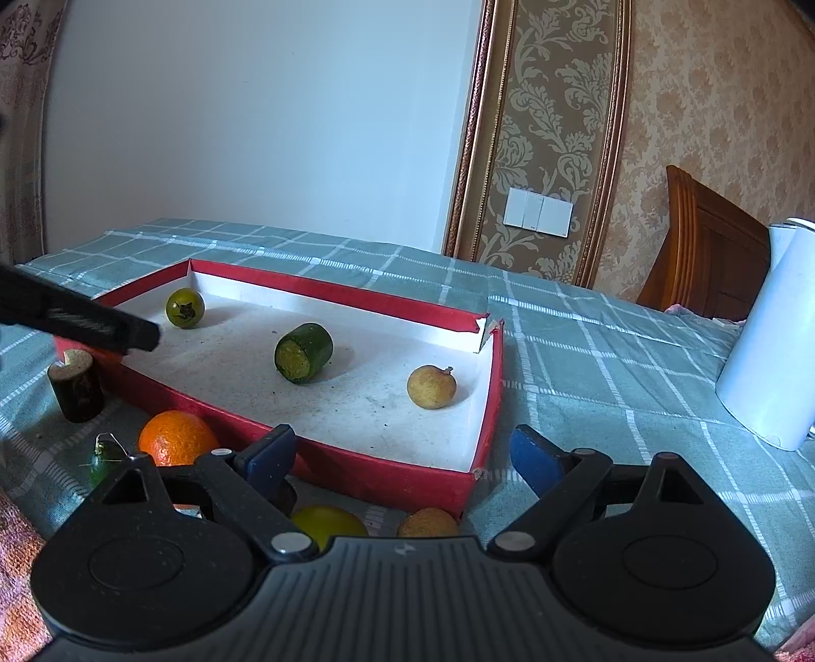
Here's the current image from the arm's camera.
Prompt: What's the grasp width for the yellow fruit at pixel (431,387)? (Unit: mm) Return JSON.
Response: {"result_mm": 31}

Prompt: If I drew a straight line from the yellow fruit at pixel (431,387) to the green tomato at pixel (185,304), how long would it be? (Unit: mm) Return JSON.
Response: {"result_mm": 203}

